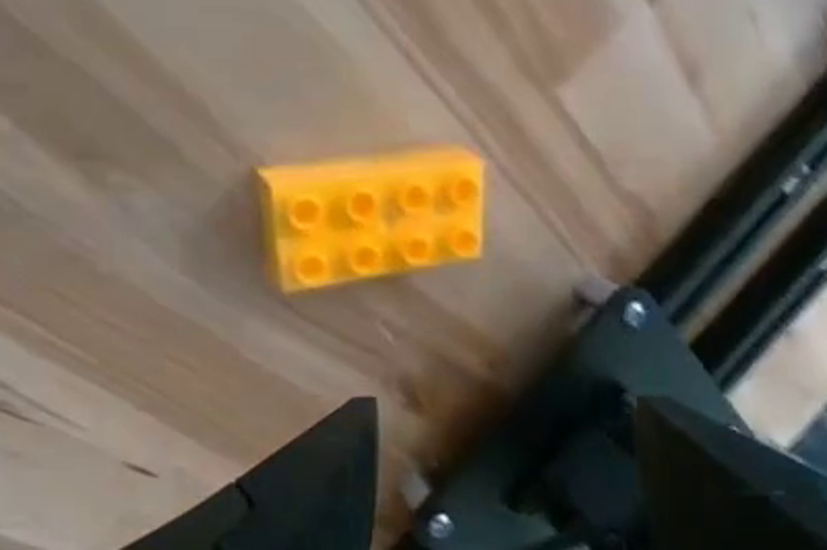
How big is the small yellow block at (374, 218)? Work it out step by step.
True size ≈ 6.5 cm
Opposite edges: (266, 231), (482, 206)
Apparent size = √((482 − 266)² + (231 − 206)²) = 217 px
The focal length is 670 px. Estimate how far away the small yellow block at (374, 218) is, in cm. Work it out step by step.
Depth = focal length × true size ÷ apparent size = 670 × 6.5 ÷ 217 = 20.1 cm
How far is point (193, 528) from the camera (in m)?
0.06
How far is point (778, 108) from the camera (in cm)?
27.7
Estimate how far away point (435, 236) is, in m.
0.20
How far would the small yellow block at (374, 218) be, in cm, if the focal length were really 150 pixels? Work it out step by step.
Depth = focal length × true size ÷ apparent size = 150 × 6.5 ÷ 217 = 4.5 cm
